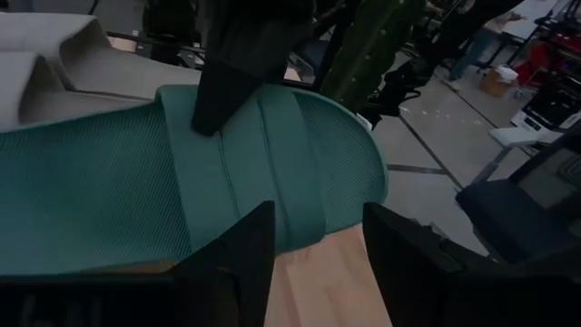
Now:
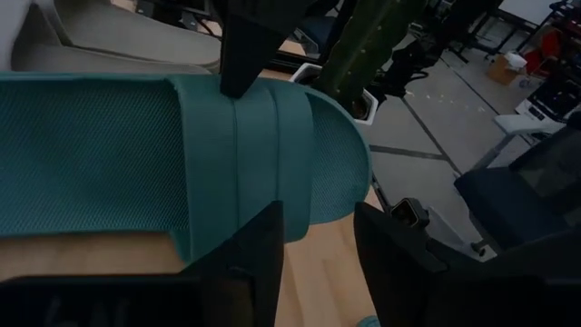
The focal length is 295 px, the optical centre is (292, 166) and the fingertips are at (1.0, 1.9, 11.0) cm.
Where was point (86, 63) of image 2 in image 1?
[89, 106]
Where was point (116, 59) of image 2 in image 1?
[117, 101]
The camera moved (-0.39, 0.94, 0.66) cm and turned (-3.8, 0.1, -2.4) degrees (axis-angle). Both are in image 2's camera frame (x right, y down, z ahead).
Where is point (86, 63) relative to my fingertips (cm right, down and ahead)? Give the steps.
Same point in image 1: (89, 106)
Lens distortion: small
With the camera's turn undone = (89, 106) rotated by (3.8, -0.1, 2.4) degrees = (88, 77)
Disparity in y = 77 - 63 = 14 px
Pixels from centre = 77 - 166 = -89 px
Depth = (focal length * move down - pixels from centre * move ahead) / disparity = (295 * 0.94 - (-89) * 0.66) / 14 = (277.3 - (-58.74)) / 14 = 336.04 / 14 = 24.0 cm
Right of the camera ~ -17.0 cm
Down from the camera ~ -8.5 cm
From the fingertips = (right, down, depth) - fingertips = (-17.0, -8.5, 24.0) - (1.0, 1.9, 11.0) = (-18.0, -10.4, 13.0) cm
Is that point where the fingertips would close? no
